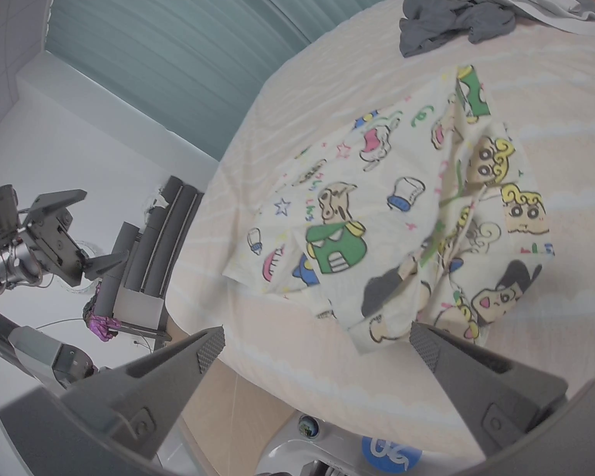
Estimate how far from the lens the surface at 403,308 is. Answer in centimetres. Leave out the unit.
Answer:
9.5
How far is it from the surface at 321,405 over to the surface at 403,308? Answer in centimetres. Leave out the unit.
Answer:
14.0
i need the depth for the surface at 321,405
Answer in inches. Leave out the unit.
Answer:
6.1
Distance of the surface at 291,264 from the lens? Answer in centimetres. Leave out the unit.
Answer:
18.1
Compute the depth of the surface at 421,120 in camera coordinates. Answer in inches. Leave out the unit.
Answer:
4.7
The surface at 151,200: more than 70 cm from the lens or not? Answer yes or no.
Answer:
Yes.
